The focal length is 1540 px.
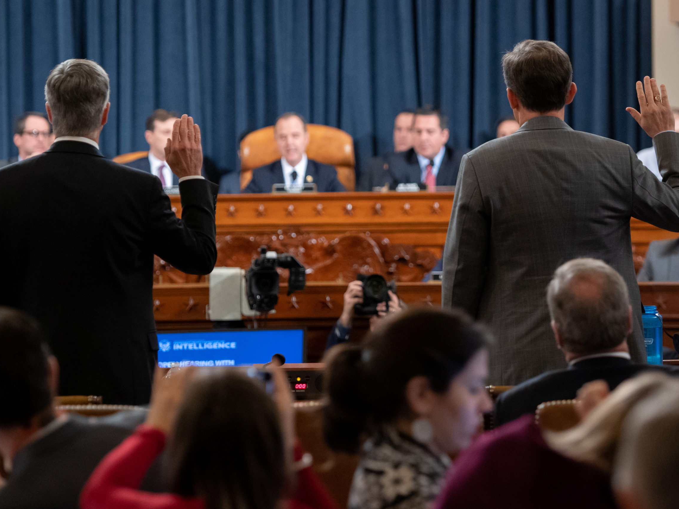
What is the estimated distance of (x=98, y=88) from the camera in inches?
148

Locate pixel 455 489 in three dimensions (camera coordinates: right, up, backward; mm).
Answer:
(142, -286, -1882)

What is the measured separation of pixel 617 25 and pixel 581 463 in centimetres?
1352

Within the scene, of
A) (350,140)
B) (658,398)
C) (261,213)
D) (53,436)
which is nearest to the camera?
(658,398)

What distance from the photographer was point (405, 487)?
2114 mm

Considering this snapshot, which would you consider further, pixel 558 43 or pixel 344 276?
pixel 558 43

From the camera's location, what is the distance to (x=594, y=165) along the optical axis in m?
3.97

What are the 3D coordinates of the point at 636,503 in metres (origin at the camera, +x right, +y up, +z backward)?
(0.28, -0.24, -1.48)

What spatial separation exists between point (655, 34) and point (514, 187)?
36.7ft

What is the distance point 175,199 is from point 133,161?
3.82 metres

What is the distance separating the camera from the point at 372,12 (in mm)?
15282

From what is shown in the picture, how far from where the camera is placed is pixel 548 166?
13.0 ft

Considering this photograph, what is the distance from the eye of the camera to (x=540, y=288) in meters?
3.89

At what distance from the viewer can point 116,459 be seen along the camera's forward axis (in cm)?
199

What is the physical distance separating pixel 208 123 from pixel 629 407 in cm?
1371

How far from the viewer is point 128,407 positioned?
2.81m

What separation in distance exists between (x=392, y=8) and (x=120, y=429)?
1320 centimetres

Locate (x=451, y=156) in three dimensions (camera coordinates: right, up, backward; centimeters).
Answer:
(90, 78, -1233)

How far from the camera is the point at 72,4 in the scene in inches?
602

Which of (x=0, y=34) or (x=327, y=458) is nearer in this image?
(x=327, y=458)

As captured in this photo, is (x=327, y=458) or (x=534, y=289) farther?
(x=534, y=289)

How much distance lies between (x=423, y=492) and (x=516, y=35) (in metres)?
13.2

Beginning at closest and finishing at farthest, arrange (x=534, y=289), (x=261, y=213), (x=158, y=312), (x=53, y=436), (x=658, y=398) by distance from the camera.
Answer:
1. (x=658, y=398)
2. (x=53, y=436)
3. (x=534, y=289)
4. (x=158, y=312)
5. (x=261, y=213)
